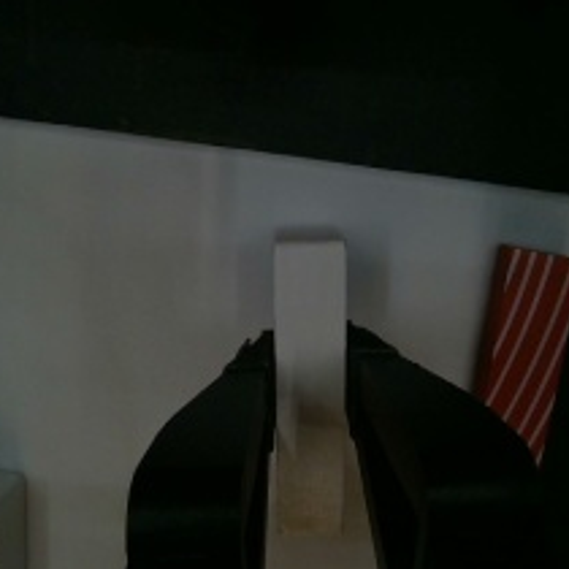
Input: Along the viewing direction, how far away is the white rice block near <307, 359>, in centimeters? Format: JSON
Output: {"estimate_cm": 12.2}
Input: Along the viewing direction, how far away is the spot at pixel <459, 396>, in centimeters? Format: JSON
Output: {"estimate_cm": 9.1}
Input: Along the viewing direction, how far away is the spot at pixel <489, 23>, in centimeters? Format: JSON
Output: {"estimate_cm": 14.6}
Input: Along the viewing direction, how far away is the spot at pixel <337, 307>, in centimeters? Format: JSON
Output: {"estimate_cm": 12.1}
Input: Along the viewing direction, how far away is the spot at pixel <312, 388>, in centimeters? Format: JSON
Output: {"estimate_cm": 12.2}
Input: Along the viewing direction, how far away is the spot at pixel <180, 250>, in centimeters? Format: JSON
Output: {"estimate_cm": 16.2}
